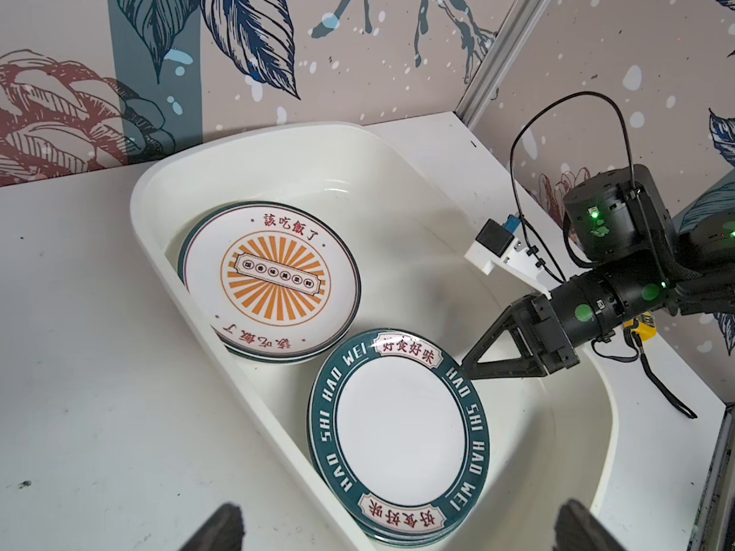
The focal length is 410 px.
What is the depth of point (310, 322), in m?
0.427
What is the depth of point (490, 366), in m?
0.414
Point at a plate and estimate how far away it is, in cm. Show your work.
Pixel: (267, 270)
Endpoints: (224, 206), (323, 350)
Apparent size = sqrt((323 - 224)^2 + (350 - 206)^2) = 175 px
True size: about 18.0 cm
Distance = focal length * true size / apparent size = 410 * 18.0 / 175 = 42.2 cm
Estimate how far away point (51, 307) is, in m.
0.344
